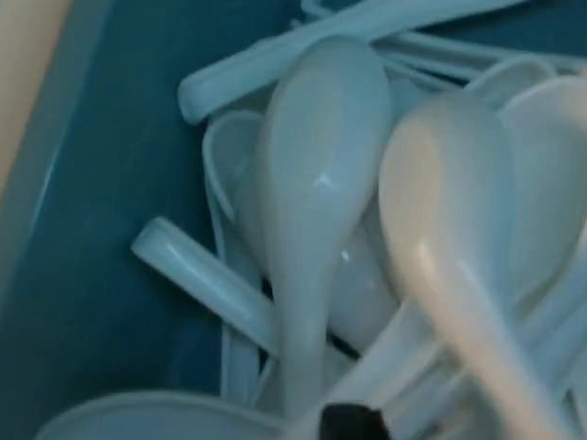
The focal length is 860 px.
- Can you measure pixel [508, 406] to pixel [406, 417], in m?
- roughly 0.030 m
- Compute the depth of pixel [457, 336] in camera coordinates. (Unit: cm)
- roughly 21.0 cm
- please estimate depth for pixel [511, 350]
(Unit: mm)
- roughly 206 mm
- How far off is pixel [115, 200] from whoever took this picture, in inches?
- roughly 10.3 in
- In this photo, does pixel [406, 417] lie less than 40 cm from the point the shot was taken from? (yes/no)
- yes
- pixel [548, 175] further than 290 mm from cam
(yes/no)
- no
